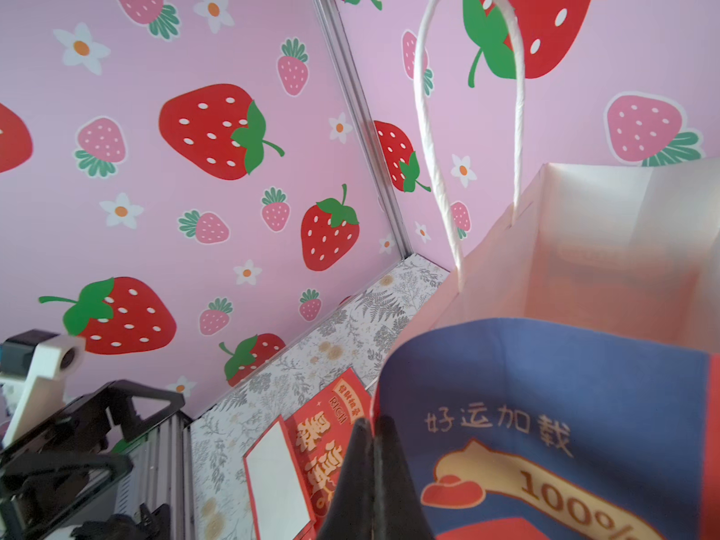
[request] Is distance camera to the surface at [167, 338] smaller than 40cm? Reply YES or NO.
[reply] NO.
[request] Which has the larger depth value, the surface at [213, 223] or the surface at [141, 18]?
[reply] The surface at [213, 223].
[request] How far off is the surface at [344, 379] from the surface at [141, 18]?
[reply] 70.5cm.
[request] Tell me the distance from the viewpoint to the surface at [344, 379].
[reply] 66.2cm.
